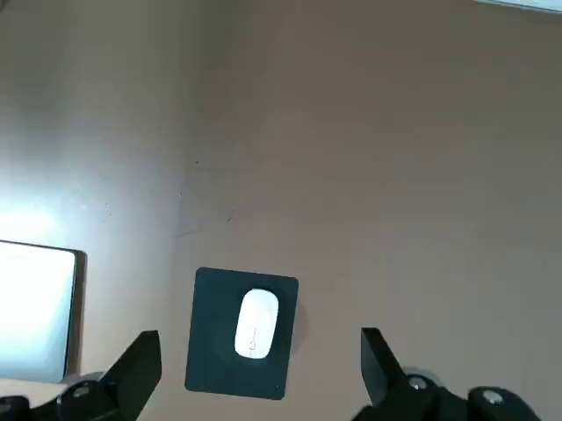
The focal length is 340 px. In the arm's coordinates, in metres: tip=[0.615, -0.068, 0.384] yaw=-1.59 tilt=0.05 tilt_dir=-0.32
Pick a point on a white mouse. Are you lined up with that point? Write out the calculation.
White mouse: at (260, 303)
Spot straight below the gripper: (273, 230)
Error right in the picture: about -0.022 m
Error up in the picture: about -0.107 m
Picture right, in the arm's axes = (cos(yaw), sin(yaw)) = (cos(-1.59), sin(-1.59)) = (-0.019, -1.000)
Picture up, in the arm's axes = (-sin(yaw), cos(yaw)) = (1.000, -0.019)
Move = error right * picture right + error up * picture up = -0.022 * (-0.019, -1.000) + (-0.107) * (1.000, -0.019) = (-0.107, 0.024) m
Goal = tip + move = (0.615, -0.068) + (-0.107, 0.024) = (0.508, -0.044) m
Distance to move = sqrt((-0.107)^2 + 0.024^2) = 0.110 m
Lined up (within 0.02 m)? 0.110 >= 0.02, so no
